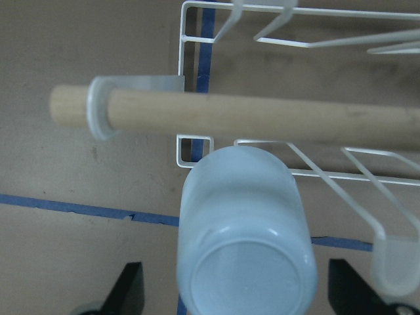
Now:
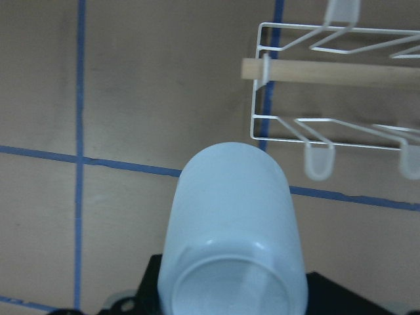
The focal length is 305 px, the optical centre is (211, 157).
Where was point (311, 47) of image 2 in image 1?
[256, 38]
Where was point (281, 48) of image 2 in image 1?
[213, 39]
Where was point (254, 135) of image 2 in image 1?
[183, 160]
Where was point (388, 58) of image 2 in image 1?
[365, 53]
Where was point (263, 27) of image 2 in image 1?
[189, 8]
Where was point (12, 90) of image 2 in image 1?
out of view
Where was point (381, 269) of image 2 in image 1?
out of view
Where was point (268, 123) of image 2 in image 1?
[201, 142]
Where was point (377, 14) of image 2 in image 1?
out of view
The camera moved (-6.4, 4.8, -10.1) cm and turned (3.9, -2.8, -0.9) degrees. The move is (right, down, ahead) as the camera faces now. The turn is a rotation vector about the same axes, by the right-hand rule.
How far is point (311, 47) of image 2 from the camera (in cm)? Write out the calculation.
Same point in image 1: (256, 38)
Lens distortion: small
With the camera's turn undone = (256, 38) rotated by (-3.9, 2.8, 0.9) degrees = (272, 61)
Shift in x = 272 - 311 = -39 px
Pixels from centre = 272 - 211 = 61 px
Depth = (focal length * move right - pixels from centre * move ahead) / shift = (305 * (-6.4) - 61 * (-10.1)) / (-39) = (-1952 - (-616.1)) / (-39) = -1335.9 / (-39) = 34.3 cm
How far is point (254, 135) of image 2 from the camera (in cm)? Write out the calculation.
Same point in image 1: (183, 160)
Lens distortion: small
With the camera's turn undone = (183, 160) rotated by (-3.9, 2.8, 0.9) degrees = (198, 180)
Shift in x = 198 - 254 = -56 px
Pixels from centre = 198 - 211 = -13 px
Depth = (focal length * move right - pixels from centre * move ahead) / shift = (305 * (-6.4) - (-13) * (-10.1)) / (-56) = (-1952 - 131.3) / (-56) = -2083.3 / (-56) = 37.2 cm
